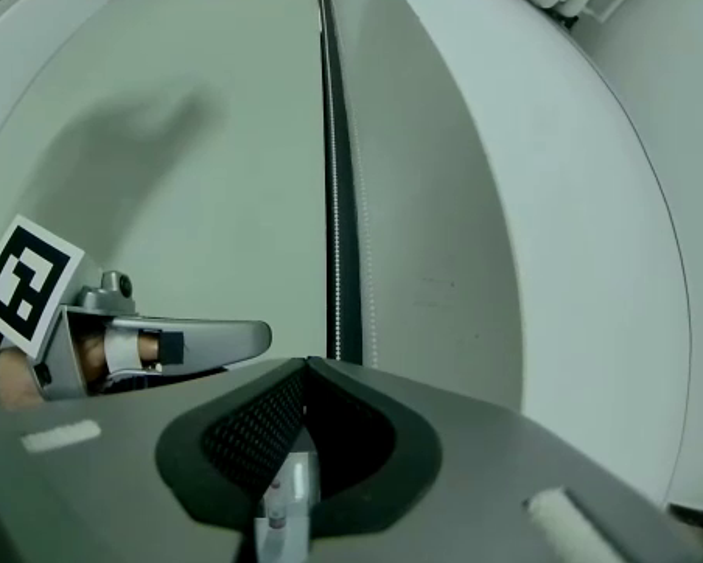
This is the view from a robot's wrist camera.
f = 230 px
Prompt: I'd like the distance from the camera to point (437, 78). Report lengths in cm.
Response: Approx. 12.6cm.

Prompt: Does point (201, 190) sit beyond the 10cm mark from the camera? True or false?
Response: True.

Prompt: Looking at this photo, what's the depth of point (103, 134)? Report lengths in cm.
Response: Approx. 19.2cm.

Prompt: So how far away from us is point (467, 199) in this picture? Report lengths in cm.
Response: Approx. 12.6cm.

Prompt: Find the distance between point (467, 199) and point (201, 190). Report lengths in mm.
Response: Approx. 304mm.

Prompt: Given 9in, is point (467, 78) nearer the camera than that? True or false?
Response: True.

